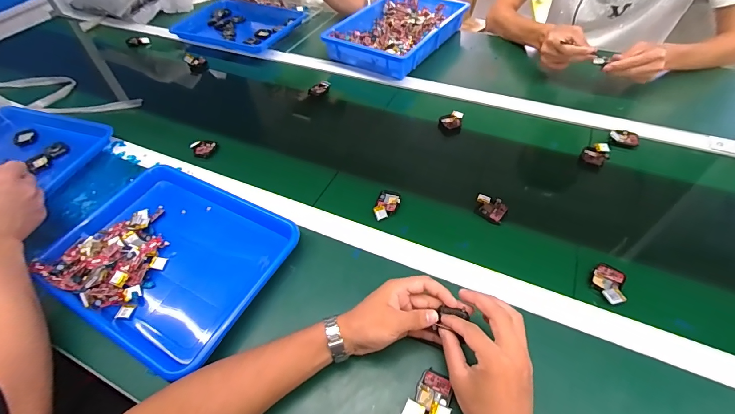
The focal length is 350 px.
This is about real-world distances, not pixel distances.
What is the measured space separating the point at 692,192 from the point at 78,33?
1742 millimetres

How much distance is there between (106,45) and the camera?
45.47 inches

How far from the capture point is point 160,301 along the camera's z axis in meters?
0.486

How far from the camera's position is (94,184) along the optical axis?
643 millimetres

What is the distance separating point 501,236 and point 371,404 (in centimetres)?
34.2

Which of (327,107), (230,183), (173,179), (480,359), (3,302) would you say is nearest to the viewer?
(480,359)

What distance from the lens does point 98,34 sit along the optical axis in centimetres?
111.9

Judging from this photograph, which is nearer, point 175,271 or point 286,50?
point 175,271

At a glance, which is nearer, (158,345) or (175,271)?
(158,345)

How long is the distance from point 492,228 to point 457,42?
1.886 feet

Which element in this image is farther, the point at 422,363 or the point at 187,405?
the point at 422,363

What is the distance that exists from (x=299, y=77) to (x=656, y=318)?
1103 mm

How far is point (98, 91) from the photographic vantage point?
4.048ft

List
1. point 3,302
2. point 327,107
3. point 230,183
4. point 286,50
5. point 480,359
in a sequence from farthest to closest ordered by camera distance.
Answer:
point 327,107 > point 286,50 > point 230,183 > point 3,302 > point 480,359

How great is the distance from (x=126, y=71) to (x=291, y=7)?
2.319 feet

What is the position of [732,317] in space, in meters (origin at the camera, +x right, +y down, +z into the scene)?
(0.546, 0.165, 0.518)

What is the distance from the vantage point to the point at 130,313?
47.2 cm

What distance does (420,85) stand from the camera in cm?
81.3

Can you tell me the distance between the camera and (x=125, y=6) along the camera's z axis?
3.383 feet

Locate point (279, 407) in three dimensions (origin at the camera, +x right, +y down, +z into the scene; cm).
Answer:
(-10.0, 22.6, 39.2)

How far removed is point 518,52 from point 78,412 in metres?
1.164

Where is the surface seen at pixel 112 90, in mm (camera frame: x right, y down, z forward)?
(-936, -427, 1272)

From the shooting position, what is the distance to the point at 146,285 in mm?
492
